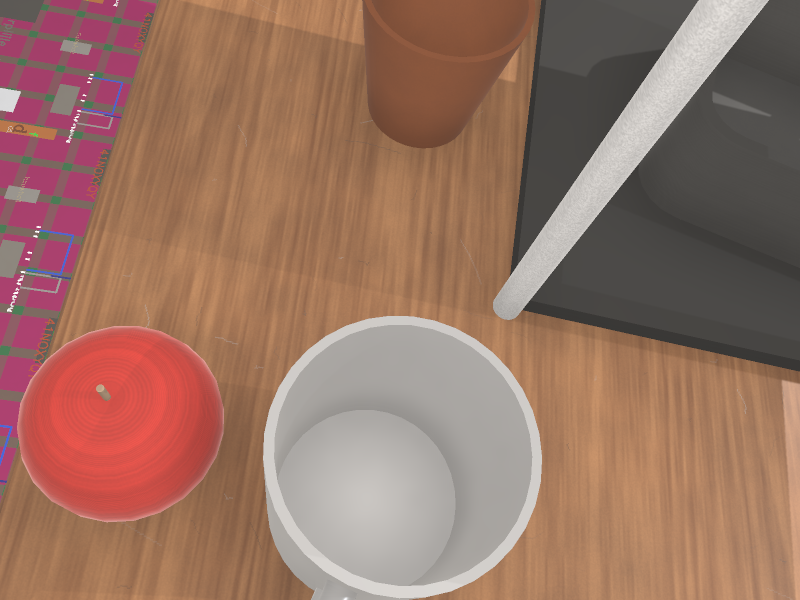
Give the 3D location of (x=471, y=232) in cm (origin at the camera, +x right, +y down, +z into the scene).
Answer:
(3.6, -3.4, 36.3)

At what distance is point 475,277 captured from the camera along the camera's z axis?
1.158 ft

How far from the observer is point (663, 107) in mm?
203

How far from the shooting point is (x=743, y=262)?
36.7 centimetres

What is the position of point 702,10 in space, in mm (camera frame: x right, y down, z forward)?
(74, -71, 177)

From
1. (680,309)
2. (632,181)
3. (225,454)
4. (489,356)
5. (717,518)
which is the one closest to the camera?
(489,356)

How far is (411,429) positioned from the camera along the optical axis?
0.313 meters

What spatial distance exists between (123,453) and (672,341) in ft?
0.836

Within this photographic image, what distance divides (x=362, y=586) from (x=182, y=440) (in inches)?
3.52

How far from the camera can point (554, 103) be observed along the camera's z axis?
1.279ft

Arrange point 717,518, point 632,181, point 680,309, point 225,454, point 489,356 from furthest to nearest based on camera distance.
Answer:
point 632,181
point 680,309
point 717,518
point 225,454
point 489,356

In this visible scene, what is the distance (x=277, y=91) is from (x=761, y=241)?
0.854 ft

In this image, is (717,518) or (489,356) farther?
(717,518)

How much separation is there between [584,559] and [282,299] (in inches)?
6.87

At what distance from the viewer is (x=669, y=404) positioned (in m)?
0.342

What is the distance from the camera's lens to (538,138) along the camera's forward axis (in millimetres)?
378

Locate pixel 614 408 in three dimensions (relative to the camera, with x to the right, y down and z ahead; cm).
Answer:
(10.0, 5.1, 33.6)

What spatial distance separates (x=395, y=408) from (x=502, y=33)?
18.7cm

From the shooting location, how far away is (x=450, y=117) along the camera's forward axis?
1.150 feet

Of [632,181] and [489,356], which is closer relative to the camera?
[489,356]

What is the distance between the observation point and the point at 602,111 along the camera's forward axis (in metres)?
0.393

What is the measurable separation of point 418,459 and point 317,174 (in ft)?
0.493
